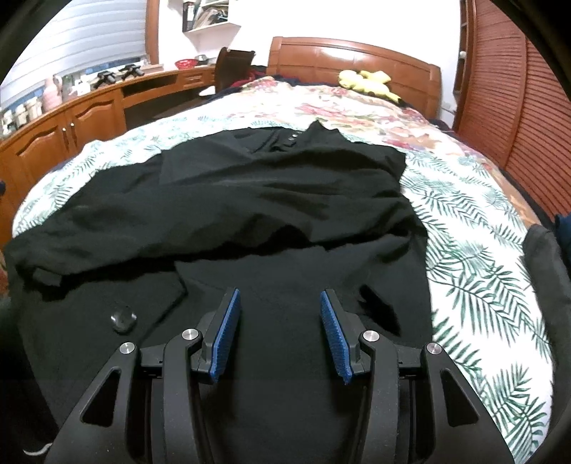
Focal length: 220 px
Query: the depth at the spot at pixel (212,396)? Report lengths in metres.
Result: 0.095 m
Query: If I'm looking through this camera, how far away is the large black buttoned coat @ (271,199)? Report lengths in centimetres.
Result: 20.6 cm
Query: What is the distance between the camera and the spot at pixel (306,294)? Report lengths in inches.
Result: 5.8 in
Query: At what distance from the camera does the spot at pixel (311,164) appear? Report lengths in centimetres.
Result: 27.2 cm
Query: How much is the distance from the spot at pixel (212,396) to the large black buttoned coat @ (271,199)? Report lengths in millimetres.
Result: 169 mm
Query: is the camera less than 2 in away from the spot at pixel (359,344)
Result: no
